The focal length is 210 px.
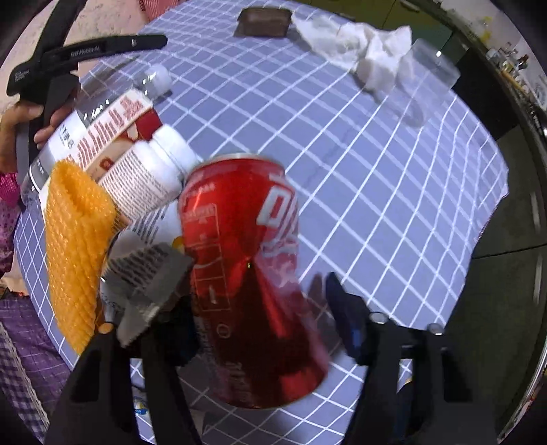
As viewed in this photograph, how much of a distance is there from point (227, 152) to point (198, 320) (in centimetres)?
11.6

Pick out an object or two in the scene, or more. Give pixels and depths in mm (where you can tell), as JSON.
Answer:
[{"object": "crumpled wrapper", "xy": [150, 274]}, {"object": "orange foam net", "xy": [75, 246]}, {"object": "red soda can", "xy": [249, 274]}, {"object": "clear water bottle", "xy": [92, 110]}, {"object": "white pill bottle", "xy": [147, 178], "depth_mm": 98}]

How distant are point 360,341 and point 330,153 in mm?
130

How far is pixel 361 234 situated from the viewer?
5.46 inches

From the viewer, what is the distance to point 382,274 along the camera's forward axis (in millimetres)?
134

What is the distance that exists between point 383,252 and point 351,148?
85 millimetres

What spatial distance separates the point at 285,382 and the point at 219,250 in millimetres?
61

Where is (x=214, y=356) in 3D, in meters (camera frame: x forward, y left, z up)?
(0.077, 0.024, -0.057)

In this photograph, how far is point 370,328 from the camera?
7.2cm

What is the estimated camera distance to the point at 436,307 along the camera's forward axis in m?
0.13

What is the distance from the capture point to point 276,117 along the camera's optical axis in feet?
0.51

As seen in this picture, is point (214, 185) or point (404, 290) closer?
point (214, 185)

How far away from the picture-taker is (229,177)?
80mm

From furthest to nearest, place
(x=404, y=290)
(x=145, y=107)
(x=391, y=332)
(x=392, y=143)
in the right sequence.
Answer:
(x=392, y=143)
(x=404, y=290)
(x=145, y=107)
(x=391, y=332)

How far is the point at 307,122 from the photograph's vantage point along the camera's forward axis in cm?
15.6

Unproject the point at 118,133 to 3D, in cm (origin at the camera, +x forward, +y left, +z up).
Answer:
(9.5, 9.3, 5.5)

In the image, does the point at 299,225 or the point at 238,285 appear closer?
the point at 238,285

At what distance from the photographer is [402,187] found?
149 mm
